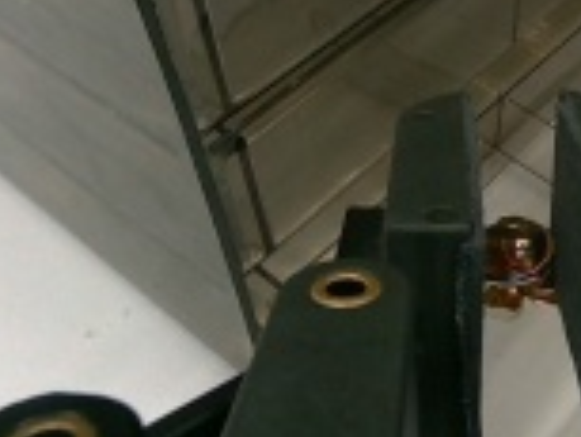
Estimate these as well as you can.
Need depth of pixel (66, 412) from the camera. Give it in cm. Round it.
7 centimetres
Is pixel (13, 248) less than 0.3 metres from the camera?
yep
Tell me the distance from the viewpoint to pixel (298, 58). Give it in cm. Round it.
12 centimetres
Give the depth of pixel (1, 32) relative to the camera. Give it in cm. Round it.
14 centimetres
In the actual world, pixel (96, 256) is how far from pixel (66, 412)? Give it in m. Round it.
0.14 metres
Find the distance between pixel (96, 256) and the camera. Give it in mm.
202 millimetres
